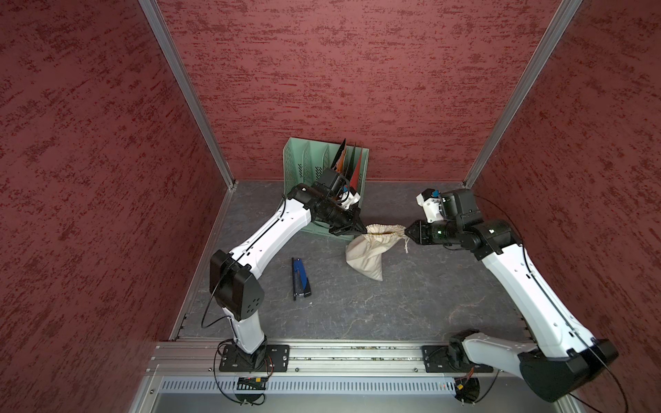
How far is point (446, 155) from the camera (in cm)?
115.2
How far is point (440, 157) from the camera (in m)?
1.160
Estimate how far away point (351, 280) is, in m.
0.923
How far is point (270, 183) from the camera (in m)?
1.231
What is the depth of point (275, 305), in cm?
85.9
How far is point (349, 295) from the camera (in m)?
0.881
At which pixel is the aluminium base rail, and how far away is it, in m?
(375, 359), 0.768 m
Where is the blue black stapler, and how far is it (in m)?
(301, 284), 0.883 m
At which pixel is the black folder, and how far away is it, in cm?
(333, 167), 84.9 cm
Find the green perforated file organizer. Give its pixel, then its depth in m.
(298, 164), 1.107 m
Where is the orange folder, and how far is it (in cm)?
(339, 165), 85.0 cm
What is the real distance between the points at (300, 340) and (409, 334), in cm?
35.1
